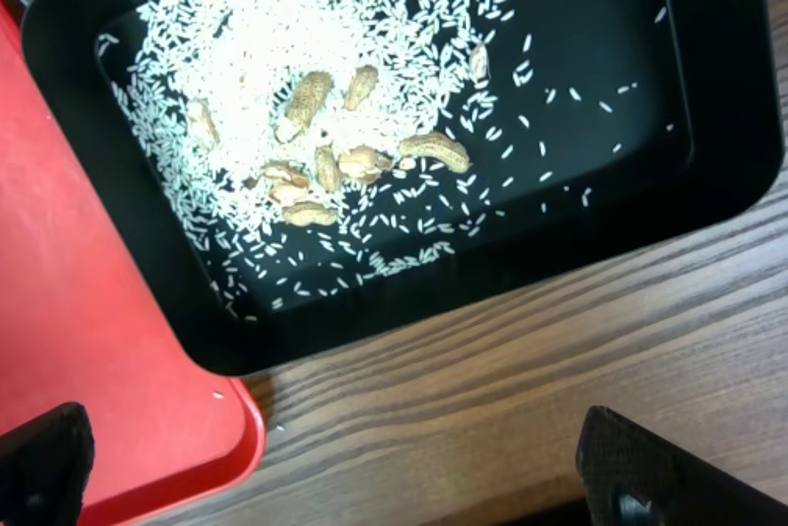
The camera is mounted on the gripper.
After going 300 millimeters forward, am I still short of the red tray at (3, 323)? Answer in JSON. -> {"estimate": false}
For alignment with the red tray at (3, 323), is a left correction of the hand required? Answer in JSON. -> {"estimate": true}
